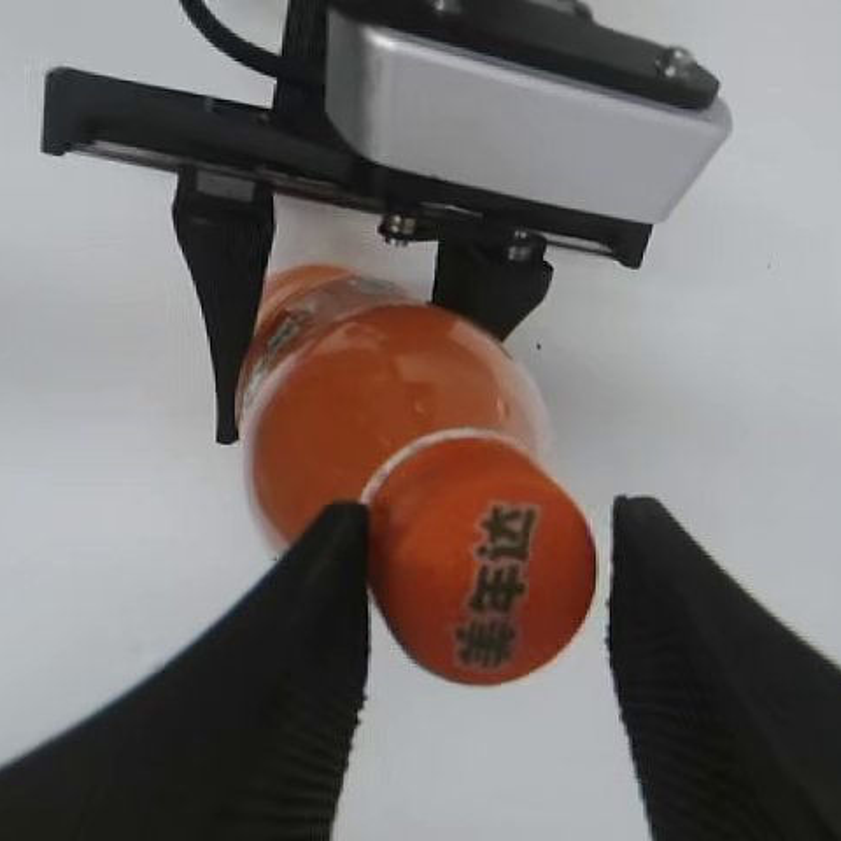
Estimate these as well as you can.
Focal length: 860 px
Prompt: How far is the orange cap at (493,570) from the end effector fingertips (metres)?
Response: 0.010

